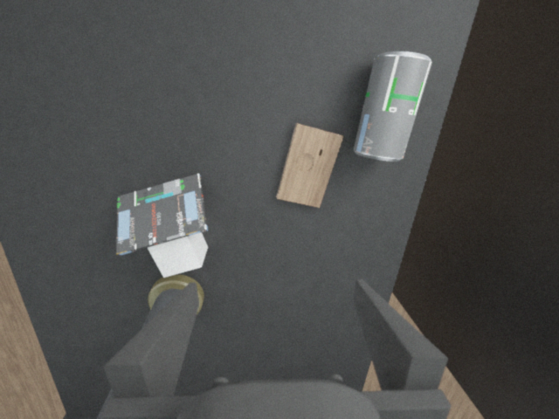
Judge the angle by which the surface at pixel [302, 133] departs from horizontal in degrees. 0 degrees
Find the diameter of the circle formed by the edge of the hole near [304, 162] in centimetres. 2.7 centimeters
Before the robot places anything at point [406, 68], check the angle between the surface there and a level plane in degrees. 15 degrees
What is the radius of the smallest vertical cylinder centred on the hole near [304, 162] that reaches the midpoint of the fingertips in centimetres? 6.4 centimeters
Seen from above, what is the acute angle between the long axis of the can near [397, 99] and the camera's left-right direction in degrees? 83 degrees
